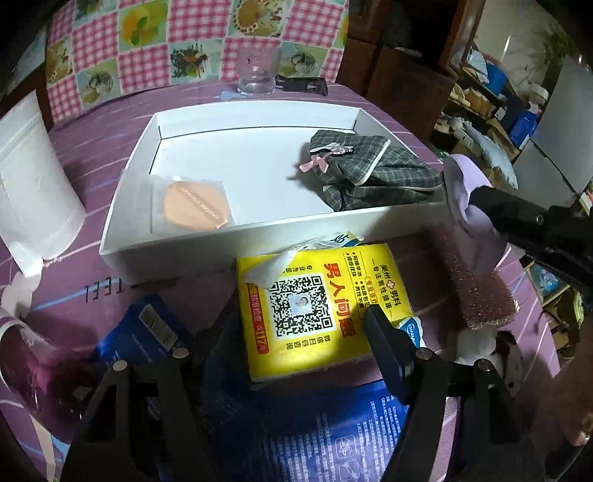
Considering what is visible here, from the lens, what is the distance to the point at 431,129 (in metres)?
0.713

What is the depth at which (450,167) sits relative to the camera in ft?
0.308

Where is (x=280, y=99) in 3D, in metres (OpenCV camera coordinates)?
(-0.037, -0.262, 0.337)

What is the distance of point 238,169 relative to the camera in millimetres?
197

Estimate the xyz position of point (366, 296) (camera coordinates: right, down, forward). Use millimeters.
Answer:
(35, 26, 118)

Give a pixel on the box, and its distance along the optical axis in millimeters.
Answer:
(185, 256), 114 millimeters

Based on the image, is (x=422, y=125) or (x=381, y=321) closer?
(x=381, y=321)

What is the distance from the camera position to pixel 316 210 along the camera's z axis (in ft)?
0.594

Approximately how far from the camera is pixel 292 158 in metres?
0.220

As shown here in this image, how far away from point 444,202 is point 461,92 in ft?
3.898

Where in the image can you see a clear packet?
[195,208]

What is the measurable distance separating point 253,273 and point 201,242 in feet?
0.105

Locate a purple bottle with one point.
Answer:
[30, 367]

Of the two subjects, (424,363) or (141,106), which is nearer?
(424,363)

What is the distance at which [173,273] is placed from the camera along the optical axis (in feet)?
0.408

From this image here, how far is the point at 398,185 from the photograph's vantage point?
0.159 metres

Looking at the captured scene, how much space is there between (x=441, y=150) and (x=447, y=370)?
1.202 metres

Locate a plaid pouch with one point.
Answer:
[371, 171]

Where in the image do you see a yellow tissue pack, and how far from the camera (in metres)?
(319, 297), 0.114 metres

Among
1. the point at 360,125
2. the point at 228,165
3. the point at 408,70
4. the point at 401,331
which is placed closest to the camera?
the point at 401,331

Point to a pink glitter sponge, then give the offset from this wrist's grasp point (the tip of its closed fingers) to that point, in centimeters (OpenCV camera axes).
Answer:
(478, 289), offset (13.2, -0.4, -0.1)

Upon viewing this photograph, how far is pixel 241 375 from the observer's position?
0.336 ft
